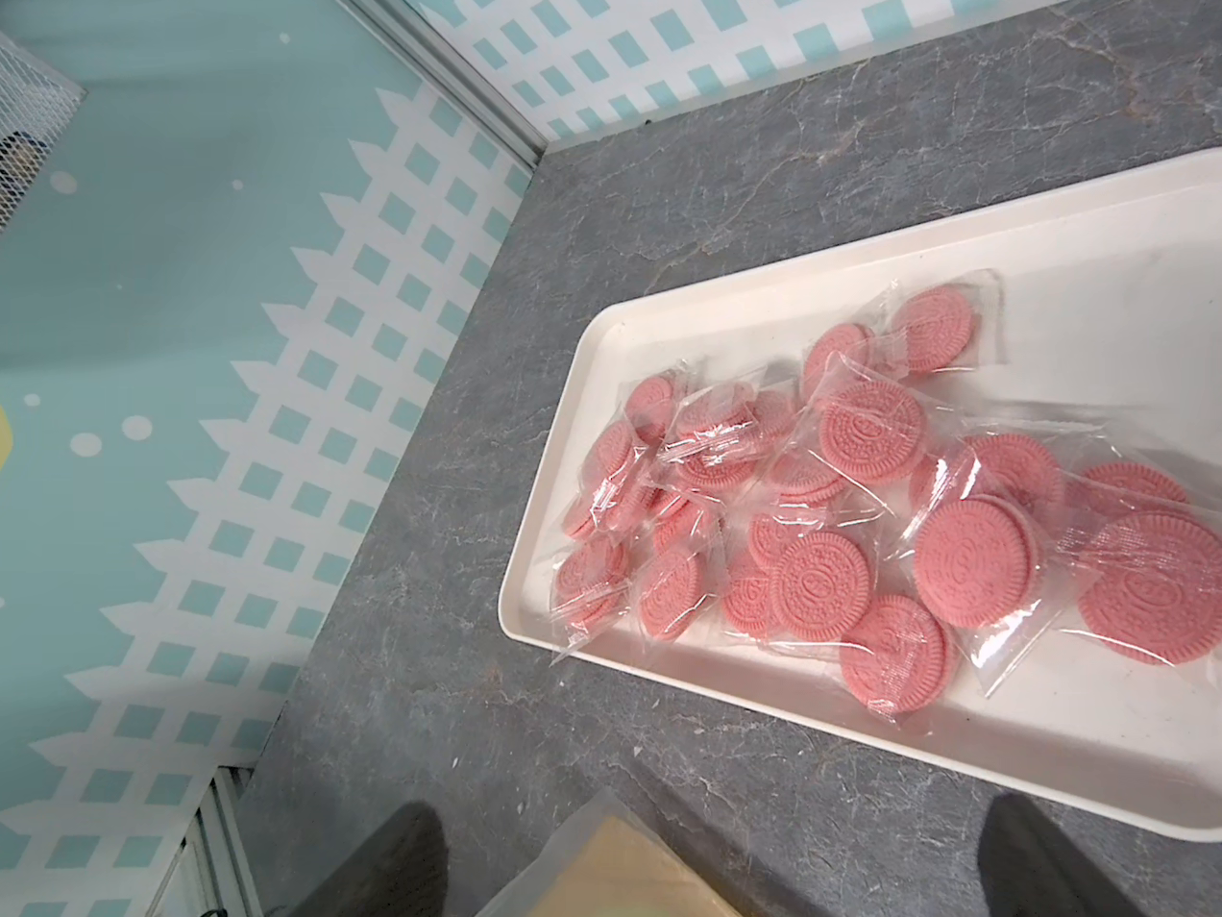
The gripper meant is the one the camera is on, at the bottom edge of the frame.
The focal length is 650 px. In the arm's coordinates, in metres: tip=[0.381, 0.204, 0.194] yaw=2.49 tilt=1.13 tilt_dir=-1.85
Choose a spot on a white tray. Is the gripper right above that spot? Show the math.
White tray: pixel (1151, 260)
Where the gripper would land: (1031, 882)
Offset right in the image ~ 0.098 m
Offset up in the image ~ 0.205 m
Image right, in the arm's axes = (cos(yaw), sin(yaw)) = (cos(2.49), sin(2.49)) = (-0.795, 0.606)
Image up, in the arm's axes = (-sin(yaw), cos(yaw)) = (-0.606, -0.795)
Move = offset right * image right + offset up * image up = 0.098 * (-0.795, 0.606) + 0.205 * (-0.606, -0.795) = (-0.202, -0.104) m
Target = tip + move = (0.381, 0.204) + (-0.202, -0.104) = (0.179, 0.100) m
Distance to move = sqrt((-0.202)**2 + (-0.104)**2) = 0.227 m
Lined up (within 0.02 m)? 0.227 >= 0.02, so no
